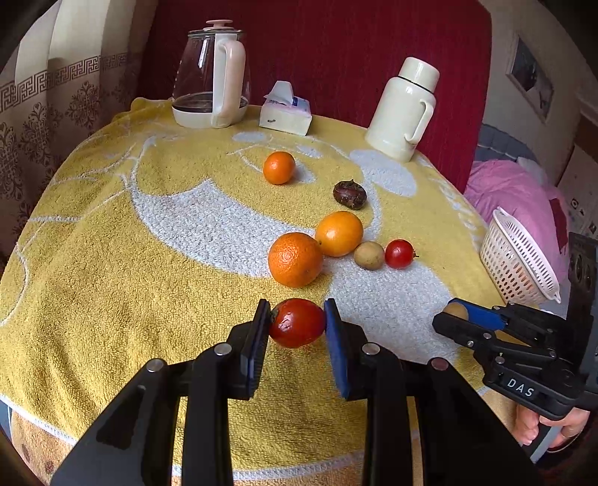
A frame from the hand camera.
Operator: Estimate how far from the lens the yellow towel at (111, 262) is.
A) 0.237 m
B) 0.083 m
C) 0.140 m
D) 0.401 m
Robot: C
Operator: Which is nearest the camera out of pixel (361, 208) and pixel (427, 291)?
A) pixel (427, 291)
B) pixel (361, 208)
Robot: A
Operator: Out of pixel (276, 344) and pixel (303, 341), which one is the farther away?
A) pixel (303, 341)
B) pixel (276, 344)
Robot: B
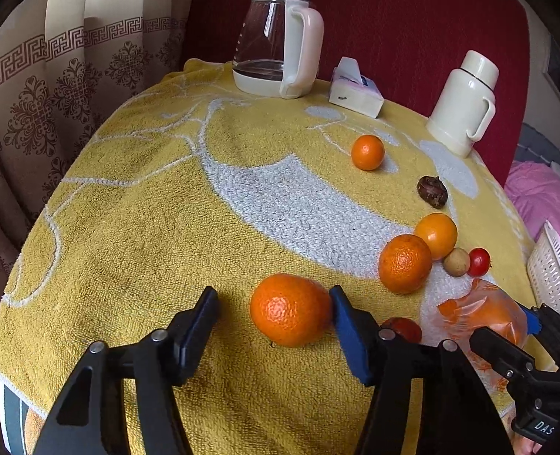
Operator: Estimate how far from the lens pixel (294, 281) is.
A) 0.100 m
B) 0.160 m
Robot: A
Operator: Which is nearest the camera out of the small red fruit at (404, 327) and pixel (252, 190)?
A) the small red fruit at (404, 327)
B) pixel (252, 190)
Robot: A
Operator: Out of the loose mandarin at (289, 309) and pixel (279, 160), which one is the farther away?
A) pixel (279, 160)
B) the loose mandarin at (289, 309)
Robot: A
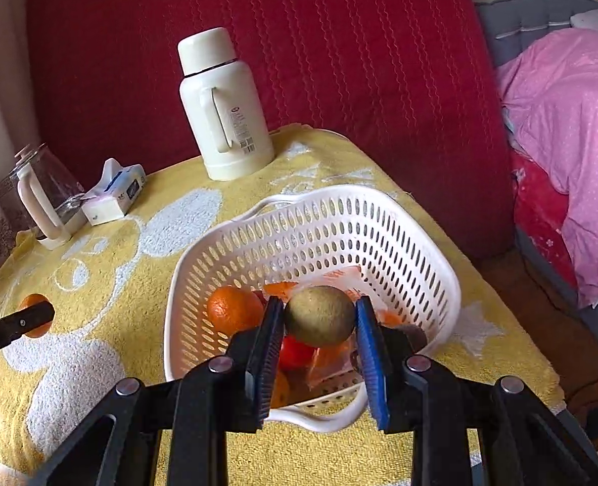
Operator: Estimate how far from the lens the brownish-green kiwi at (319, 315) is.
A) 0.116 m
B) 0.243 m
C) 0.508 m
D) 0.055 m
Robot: A
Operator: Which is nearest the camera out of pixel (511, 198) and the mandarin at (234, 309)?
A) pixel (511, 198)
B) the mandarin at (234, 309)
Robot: B
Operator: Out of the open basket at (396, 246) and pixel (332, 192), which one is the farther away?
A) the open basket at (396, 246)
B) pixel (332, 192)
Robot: B
